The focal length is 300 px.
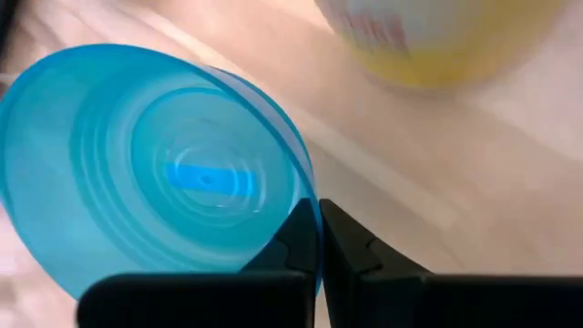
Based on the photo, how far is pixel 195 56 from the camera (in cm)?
22.9

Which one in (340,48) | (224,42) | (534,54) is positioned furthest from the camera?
(224,42)

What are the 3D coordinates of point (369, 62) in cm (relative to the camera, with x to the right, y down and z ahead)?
(4.2, -5.3, 15.7)

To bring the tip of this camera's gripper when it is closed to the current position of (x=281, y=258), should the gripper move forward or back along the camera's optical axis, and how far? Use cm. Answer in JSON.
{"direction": "back", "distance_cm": 4.6}

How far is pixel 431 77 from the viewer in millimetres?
145

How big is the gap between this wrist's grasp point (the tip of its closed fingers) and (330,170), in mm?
69

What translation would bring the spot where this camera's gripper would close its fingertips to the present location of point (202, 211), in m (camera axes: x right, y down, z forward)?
(-0.052, 0.005, 0.031)

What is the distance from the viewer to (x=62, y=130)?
0.416 feet

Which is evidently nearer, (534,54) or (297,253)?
(297,253)

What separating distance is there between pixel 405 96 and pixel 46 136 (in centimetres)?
17.2

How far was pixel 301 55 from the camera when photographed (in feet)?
0.616

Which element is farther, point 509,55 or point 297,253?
point 509,55

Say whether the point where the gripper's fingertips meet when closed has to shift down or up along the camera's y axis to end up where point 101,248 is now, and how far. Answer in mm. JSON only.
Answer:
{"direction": "down", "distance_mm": 22}

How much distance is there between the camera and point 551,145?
130 millimetres

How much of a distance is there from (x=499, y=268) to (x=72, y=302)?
35.5cm

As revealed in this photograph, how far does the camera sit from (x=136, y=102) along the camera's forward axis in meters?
0.127

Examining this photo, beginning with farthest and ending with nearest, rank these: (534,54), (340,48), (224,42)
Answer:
(224,42), (340,48), (534,54)

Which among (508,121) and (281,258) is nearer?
(281,258)

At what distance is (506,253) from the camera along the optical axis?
0.443ft

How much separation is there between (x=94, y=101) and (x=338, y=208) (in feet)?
0.359

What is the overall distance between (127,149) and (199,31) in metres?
0.133

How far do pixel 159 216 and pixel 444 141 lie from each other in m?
0.146

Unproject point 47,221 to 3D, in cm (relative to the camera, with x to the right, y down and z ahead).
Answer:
(-11.0, 2.7, 13.3)

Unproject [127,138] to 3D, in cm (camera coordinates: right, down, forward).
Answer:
(-7.4, -1.1, 13.5)

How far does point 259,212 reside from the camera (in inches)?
5.23

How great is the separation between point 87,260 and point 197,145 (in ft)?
0.243

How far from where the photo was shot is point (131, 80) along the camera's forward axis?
121 mm
